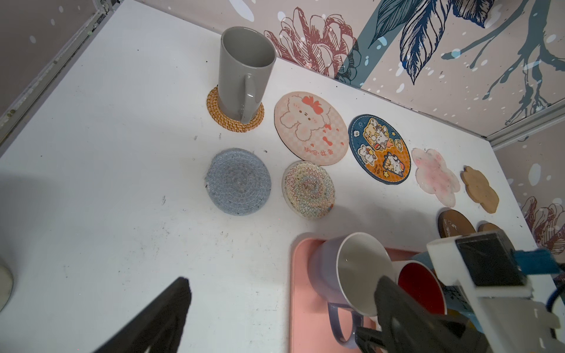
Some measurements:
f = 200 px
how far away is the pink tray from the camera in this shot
27.1 centimeters.
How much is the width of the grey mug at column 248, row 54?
7.2 centimeters.
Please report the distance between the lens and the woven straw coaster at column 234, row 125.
36.2 centimeters.
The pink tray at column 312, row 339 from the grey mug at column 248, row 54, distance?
40.8 centimeters.
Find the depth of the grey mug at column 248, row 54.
32.3 centimeters.
